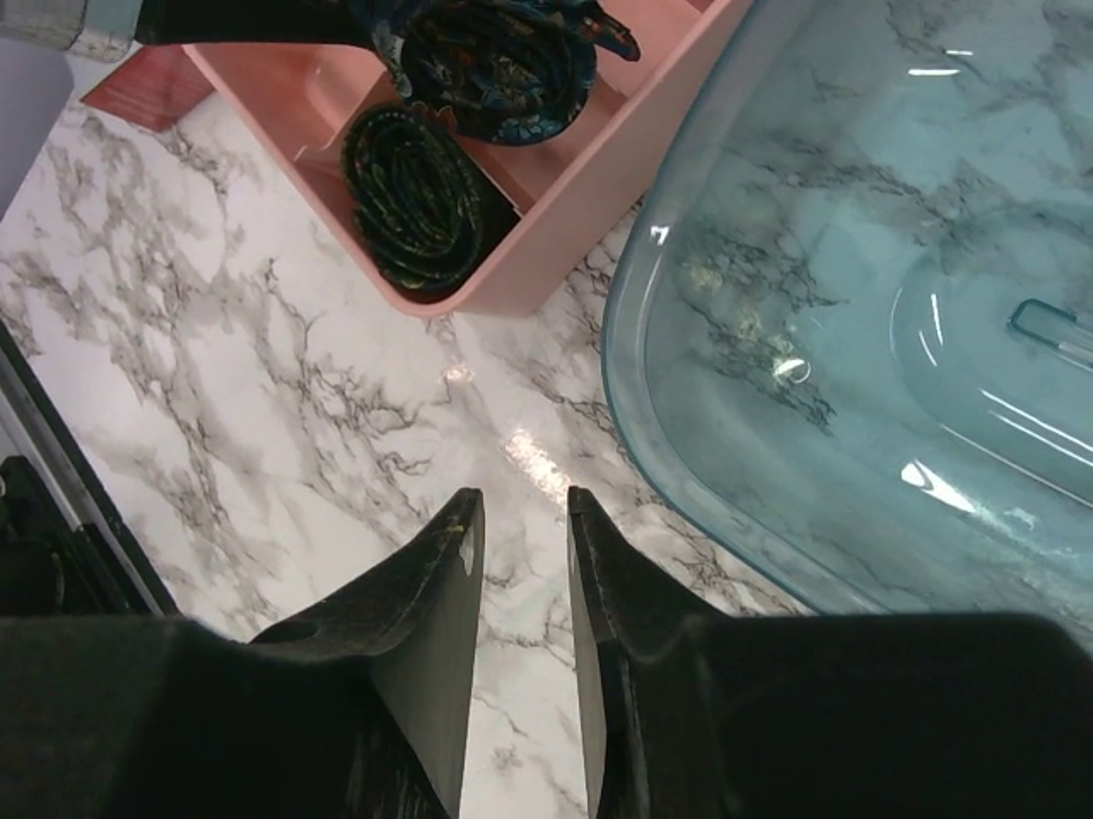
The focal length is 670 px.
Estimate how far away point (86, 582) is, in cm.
47.9
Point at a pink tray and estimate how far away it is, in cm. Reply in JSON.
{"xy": [571, 186], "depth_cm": 25.8}
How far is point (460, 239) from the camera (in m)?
0.28
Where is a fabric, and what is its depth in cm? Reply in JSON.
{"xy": [431, 217], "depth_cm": 31.3}
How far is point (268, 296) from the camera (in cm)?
42.1
